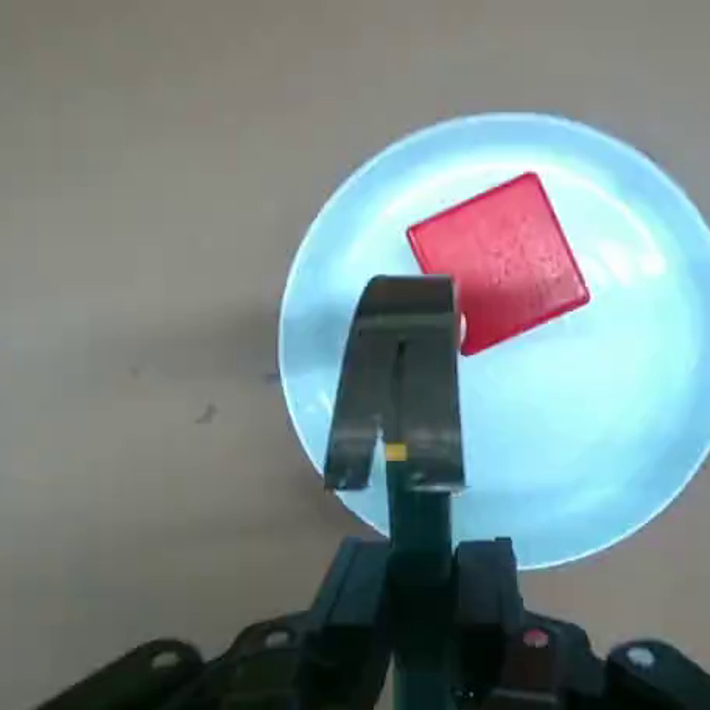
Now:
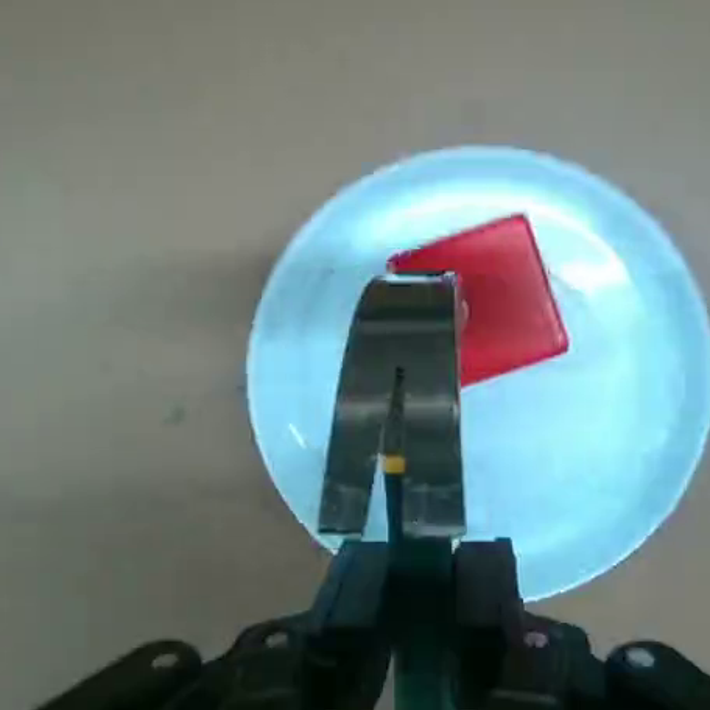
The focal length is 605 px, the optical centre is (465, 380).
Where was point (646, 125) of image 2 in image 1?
[652, 80]
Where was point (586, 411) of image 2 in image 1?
[609, 372]
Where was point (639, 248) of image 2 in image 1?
[652, 203]
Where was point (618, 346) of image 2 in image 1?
[638, 304]
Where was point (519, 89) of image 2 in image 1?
[522, 54]
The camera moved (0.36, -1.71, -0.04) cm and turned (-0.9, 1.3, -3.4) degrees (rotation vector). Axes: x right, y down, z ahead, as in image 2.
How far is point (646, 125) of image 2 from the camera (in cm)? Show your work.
Same point in image 1: (652, 80)
Lens distortion: small
Without the rotation = (652, 80) rotated by (0.9, -1.3, 3.4) degrees = (656, 82)
Shift in y = 82 - 125 = -43 px
Pixels from centre = 82 - 380 = -298 px
Depth = (focal length * move down - pixels from centre * move ahead) / shift = (605 * (-1.71) - (-298) * (-0.04)) / (-43) = (-1034.55 - 11.92) / (-43) = -1046.47 / (-43) = 24.3 cm
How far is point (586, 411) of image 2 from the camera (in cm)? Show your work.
Same point in image 1: (609, 372)
Lens distortion: small
Without the rotation = (609, 372) rotated by (0.9, -1.3, 3.4) degrees = (595, 371)
Shift in y = 371 - 411 = -40 px
Pixels from centre = 371 - 380 = -9 px
Depth = (focal length * move down - pixels from centre * move ahead) / shift = (605 * (-1.71) - (-9) * (-0.04)) / (-40) = (-1034.55 - 0.36) / (-40) = -1034.91 / (-40) = 25.9 cm
